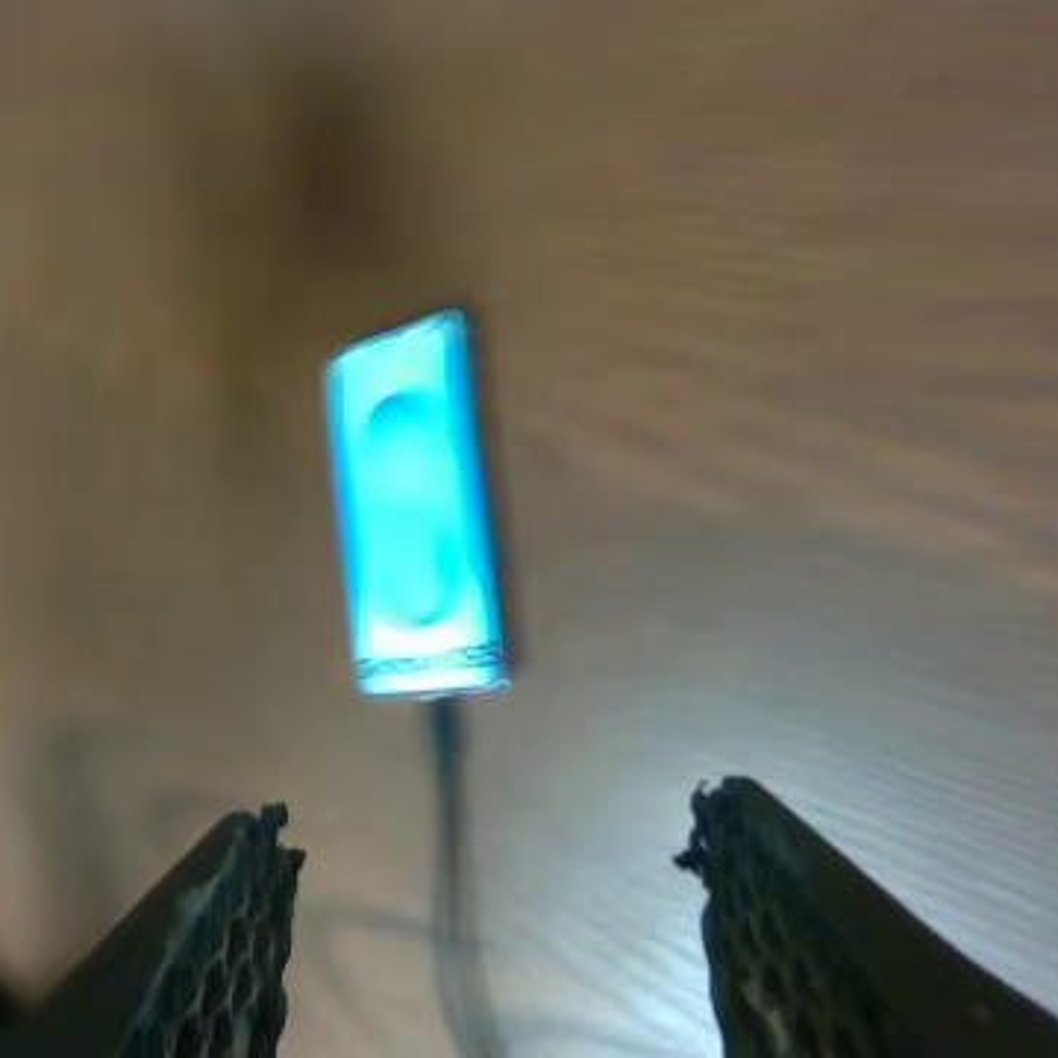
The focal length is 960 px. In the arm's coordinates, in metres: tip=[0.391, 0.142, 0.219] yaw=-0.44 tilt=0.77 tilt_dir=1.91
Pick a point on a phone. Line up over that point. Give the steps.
Phone: pixel (398, 380)
Going straight down, the gripper lands at: (896, 702)
Error right in the image: about -0.179 m
Error up in the image: about 0.118 m
Image right, in the arm's axes = (cos(yaw), sin(yaw)) = (cos(-0.44), sin(-0.44)) = (0.905, -0.426)
Image up, in the arm's axes = (-sin(yaw), cos(yaw)) = (0.426, 0.905)
Move = error right * image right + error up * image up = -0.179 * (0.905, -0.426) + 0.118 * (0.426, 0.905) = (-0.112, 0.183) m
Target = tip + move = (0.391, 0.142) + (-0.112, 0.183) = (0.279, 0.325) m
Length of the move = sqrt((-0.112)^2 + 0.183^2) = 0.215 m
Lined up before the move (within 0.02 m)? 0.215 >= 0.02, so no
